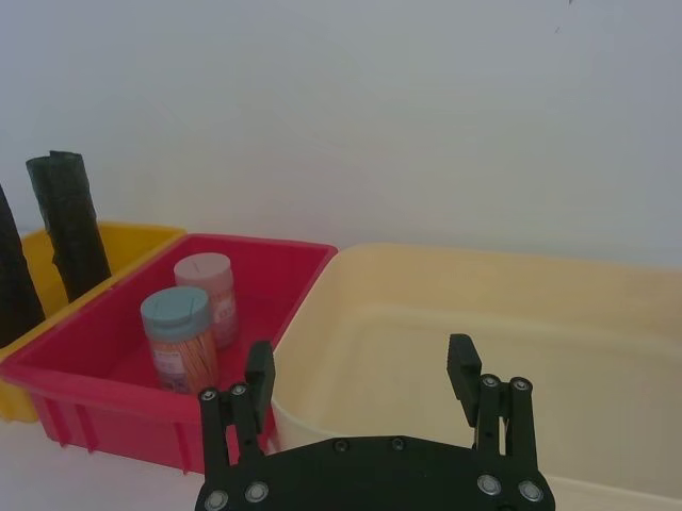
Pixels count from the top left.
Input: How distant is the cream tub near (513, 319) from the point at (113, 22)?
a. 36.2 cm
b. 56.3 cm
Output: b
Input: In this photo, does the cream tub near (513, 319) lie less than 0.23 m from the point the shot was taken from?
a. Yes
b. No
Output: b
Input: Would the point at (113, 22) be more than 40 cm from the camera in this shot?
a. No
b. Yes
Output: b
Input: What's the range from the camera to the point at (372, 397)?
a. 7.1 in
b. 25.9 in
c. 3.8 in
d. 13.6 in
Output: d
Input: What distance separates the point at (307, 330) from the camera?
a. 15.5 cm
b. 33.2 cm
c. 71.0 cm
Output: b
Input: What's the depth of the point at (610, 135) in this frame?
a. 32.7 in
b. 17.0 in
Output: b
